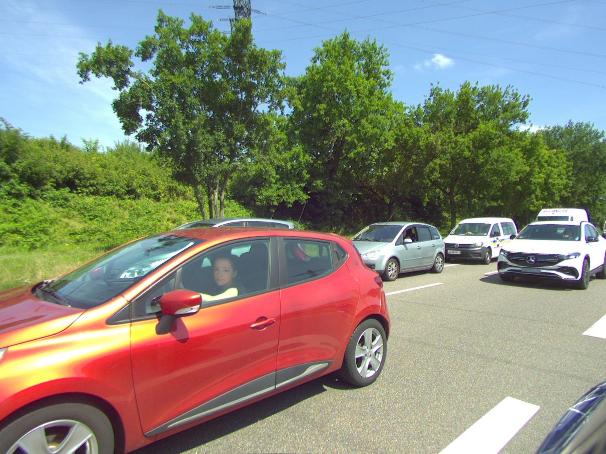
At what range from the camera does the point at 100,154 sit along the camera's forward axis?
23227mm

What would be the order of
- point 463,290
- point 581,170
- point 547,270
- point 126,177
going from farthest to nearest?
1. point 581,170
2. point 126,177
3. point 547,270
4. point 463,290

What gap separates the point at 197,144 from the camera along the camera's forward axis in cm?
1136

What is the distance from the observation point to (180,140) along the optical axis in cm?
1129

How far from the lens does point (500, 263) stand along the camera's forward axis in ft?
33.4

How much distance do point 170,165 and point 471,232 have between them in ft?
39.3

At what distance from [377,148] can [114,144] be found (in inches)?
705

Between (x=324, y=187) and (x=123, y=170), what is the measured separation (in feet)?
44.3

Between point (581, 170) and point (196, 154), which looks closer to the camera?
point (196, 154)

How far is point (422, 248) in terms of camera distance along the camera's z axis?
11.3m

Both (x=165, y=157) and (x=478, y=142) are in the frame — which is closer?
(x=165, y=157)

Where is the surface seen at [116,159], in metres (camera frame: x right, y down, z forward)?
(-12.12, -4.26, 23.70)

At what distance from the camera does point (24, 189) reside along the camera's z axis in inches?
634

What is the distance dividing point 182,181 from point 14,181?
9.93m

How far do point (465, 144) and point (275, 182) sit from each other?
11986mm

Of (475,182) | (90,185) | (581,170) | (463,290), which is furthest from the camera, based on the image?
(581,170)

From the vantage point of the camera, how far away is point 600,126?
154ft

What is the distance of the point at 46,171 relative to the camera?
1816 cm

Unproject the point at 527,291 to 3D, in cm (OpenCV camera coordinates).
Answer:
(499, 138, 877)

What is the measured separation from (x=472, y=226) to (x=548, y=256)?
7719mm

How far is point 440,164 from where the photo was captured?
23.8 metres

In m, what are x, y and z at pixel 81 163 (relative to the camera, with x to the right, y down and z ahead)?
(-12.14, -3.35, 19.86)
